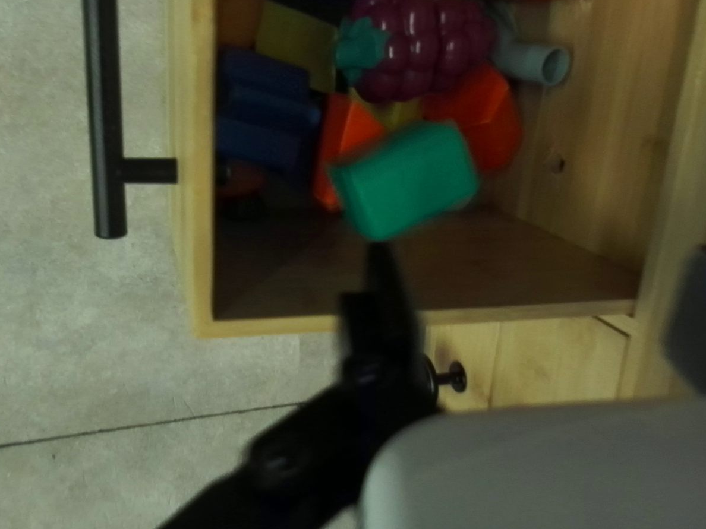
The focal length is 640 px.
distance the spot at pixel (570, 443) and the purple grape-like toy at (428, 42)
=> Roughly 22 centimetres
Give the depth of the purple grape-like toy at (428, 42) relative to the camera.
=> Roughly 26 centimetres
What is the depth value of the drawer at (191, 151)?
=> Roughly 18 centimetres
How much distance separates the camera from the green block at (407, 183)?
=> Roughly 25 centimetres
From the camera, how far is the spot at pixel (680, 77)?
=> Roughly 24 centimetres
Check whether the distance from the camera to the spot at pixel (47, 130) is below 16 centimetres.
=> Nope
